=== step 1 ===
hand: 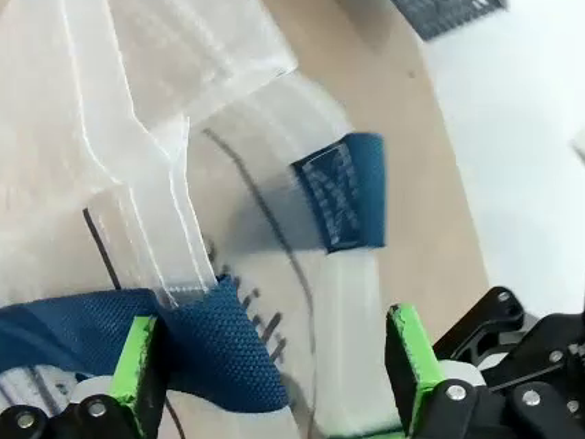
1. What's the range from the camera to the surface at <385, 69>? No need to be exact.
It's roughly 71 centimeters from the lens.
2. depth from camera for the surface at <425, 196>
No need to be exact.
72 centimeters.
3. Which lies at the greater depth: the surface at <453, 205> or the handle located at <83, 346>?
That's the surface at <453, 205>.
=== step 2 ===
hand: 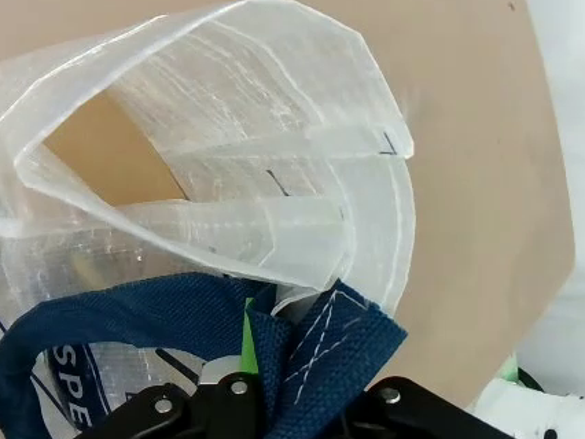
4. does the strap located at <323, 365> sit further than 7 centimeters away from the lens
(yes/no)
yes
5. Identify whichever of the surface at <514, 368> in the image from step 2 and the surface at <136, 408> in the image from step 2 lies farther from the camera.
The surface at <514, 368> in the image from step 2 is the farther one.
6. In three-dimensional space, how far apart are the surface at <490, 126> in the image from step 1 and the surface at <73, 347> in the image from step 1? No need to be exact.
About 131 centimeters apart.
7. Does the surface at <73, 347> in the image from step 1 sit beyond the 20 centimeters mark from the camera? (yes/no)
no
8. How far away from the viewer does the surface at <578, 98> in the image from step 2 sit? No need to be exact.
That's 110 centimeters.
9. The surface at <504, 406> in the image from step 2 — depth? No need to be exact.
Around 77 centimeters.
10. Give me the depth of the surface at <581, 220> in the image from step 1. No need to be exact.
117 centimeters, roughly.
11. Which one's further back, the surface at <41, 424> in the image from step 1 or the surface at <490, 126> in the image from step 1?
The surface at <490, 126> in the image from step 1, I'd say.
